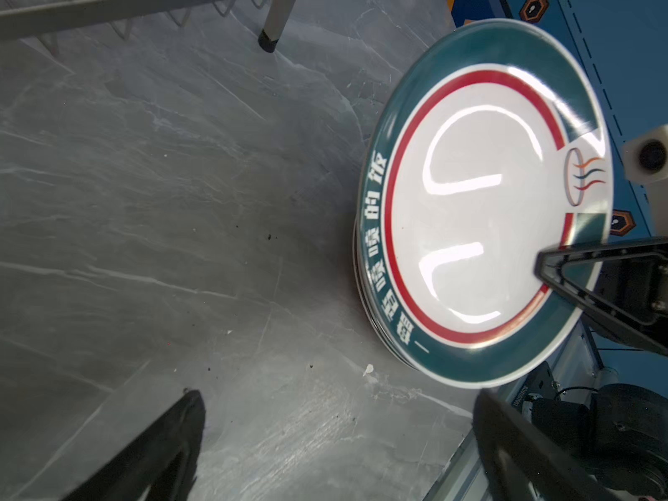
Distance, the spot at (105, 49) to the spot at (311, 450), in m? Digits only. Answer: 0.298
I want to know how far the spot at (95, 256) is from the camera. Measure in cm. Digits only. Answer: 16.5
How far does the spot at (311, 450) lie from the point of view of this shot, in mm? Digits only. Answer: 210
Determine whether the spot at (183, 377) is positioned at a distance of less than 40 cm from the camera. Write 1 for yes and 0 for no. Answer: 1
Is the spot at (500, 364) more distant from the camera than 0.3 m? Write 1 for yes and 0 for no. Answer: 0
